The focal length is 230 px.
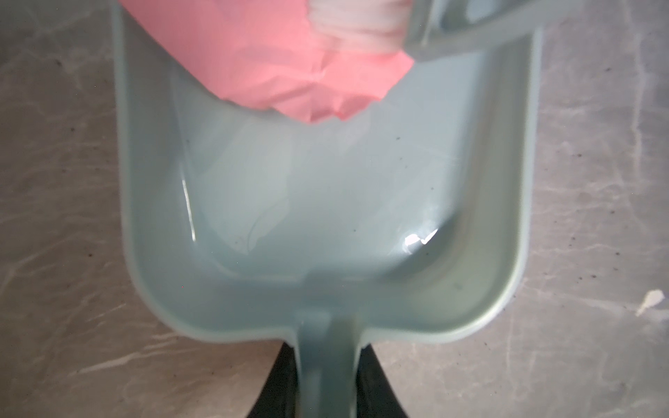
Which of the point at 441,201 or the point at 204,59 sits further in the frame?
the point at 441,201

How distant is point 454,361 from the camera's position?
0.341 ft

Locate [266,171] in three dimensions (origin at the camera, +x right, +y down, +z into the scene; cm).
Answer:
(-2.2, -1.1, 8.4)

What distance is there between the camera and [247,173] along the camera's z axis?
0.278 ft

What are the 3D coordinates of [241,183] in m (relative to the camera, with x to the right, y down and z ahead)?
(-0.031, -0.007, 0.086)

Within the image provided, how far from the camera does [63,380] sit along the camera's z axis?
102 mm

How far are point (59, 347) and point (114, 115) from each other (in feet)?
0.312

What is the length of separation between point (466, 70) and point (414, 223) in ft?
0.177

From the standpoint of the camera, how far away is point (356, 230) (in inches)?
3.52

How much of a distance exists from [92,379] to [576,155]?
218 mm

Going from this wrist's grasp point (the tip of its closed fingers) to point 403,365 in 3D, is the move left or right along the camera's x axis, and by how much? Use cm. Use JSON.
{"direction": "right", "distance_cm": 3.5}

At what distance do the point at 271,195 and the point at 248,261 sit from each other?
2.6cm

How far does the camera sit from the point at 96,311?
0.097 m

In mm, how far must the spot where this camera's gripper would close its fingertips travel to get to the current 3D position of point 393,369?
36

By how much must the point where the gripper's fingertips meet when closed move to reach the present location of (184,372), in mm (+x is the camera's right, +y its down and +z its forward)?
(-61, 17, 8)

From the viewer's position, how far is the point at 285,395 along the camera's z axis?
0.069 meters

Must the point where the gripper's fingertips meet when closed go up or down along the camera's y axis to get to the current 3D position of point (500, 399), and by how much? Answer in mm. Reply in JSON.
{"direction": "down", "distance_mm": 33}

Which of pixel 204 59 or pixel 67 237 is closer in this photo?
pixel 204 59

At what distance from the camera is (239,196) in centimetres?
8.7

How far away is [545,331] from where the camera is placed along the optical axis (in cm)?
10.3

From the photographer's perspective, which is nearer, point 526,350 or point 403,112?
point 403,112

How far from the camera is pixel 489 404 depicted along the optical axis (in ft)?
0.355

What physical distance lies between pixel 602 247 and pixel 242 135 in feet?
0.490

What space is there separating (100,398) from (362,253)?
0.130 meters

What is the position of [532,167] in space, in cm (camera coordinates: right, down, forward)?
(8.0, -1.4, 9.0)
